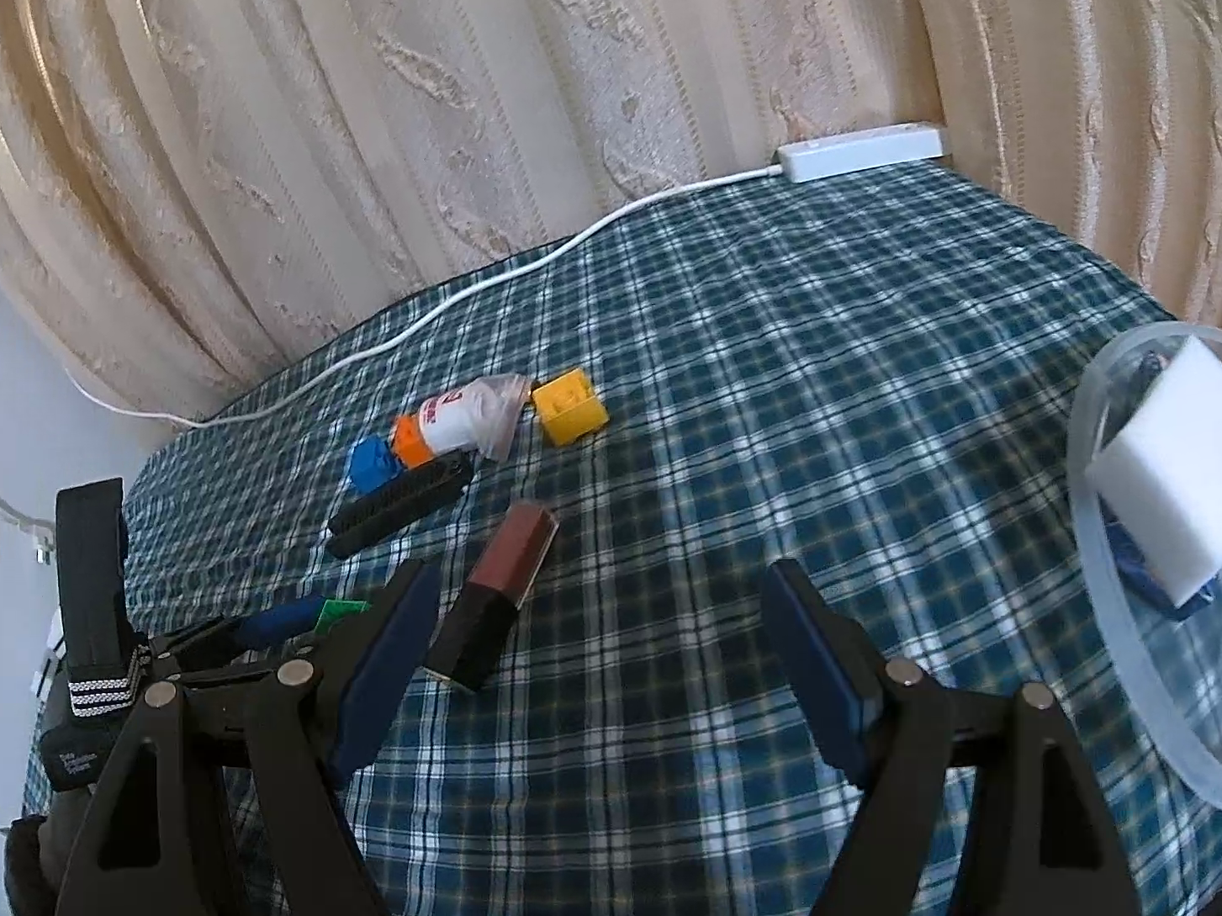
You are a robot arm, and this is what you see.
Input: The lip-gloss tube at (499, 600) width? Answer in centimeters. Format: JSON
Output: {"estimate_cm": 2.6}
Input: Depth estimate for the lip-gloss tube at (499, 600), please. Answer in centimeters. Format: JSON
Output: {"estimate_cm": 20.2}
